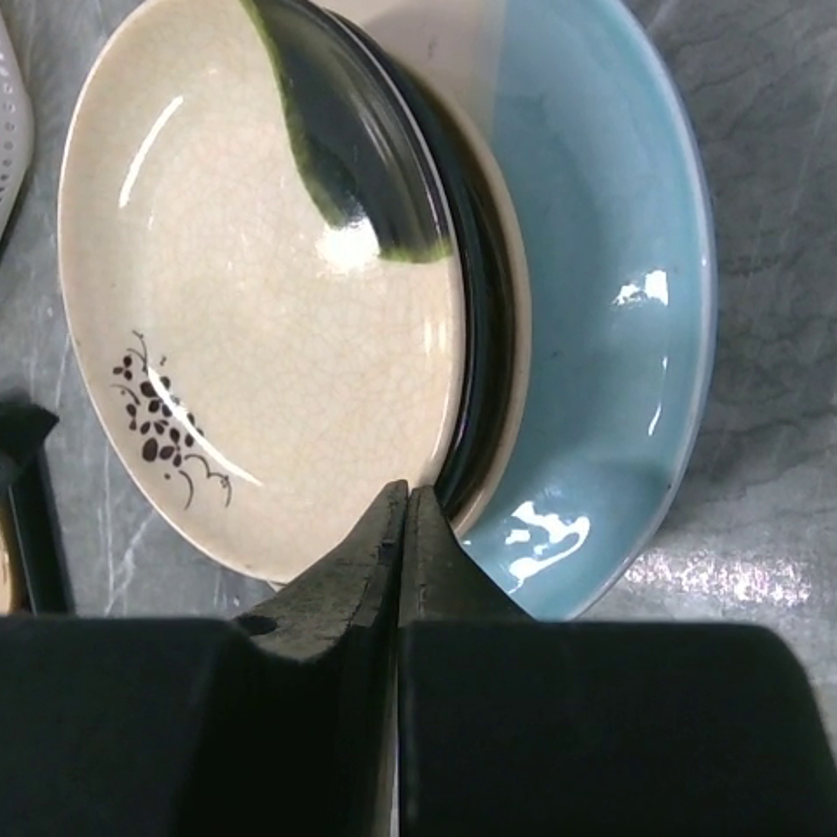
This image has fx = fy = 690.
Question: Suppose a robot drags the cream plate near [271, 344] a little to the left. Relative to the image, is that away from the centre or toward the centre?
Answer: away from the centre

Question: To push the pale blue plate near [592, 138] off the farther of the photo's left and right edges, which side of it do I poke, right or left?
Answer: right

